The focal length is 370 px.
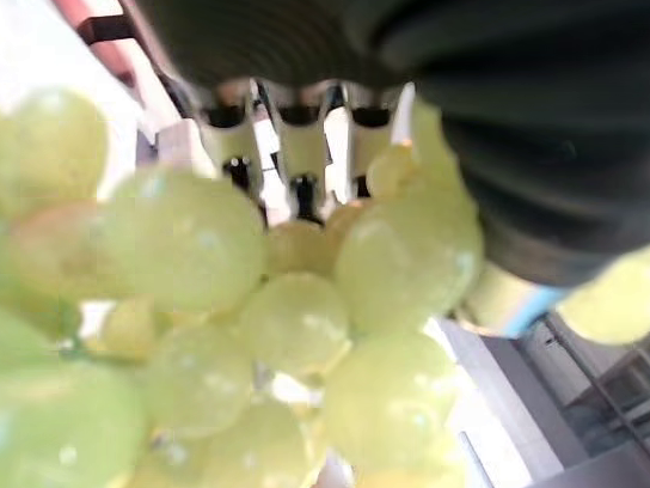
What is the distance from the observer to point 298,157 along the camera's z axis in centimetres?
12.3

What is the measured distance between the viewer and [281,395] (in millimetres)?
83

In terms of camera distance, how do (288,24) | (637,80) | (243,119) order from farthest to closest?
(243,119) → (288,24) → (637,80)

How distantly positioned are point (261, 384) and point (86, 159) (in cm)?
7.0

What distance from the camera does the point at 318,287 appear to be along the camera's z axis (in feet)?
0.256

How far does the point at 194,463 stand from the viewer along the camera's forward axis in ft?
0.256

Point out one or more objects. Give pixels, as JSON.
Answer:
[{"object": "grapes", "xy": [256, 328]}]

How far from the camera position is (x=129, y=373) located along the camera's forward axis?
8.1 cm

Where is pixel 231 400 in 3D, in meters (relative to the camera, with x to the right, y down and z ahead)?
(-0.019, 0.032, 0.074)

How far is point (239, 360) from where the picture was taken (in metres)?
0.077

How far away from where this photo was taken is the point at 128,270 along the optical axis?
0.253 ft

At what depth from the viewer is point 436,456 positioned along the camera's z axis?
0.079 metres

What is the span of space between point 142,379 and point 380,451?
52 mm

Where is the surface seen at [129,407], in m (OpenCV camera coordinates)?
(-0.040, 0.033, 0.075)

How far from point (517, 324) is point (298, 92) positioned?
7.1 cm

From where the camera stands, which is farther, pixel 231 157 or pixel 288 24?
pixel 231 157

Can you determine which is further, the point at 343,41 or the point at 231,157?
the point at 231,157

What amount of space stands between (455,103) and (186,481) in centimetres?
8.8
